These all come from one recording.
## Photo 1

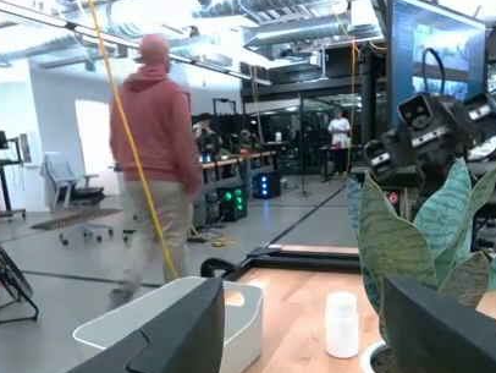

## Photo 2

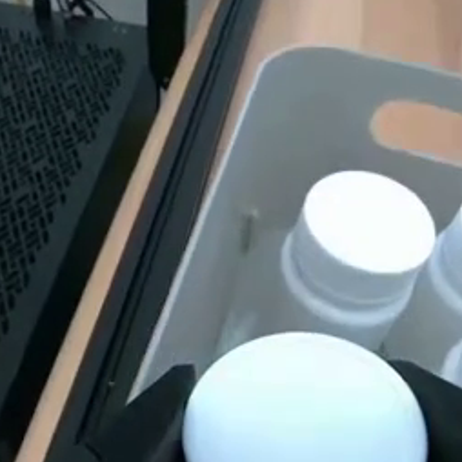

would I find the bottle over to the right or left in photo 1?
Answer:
Right
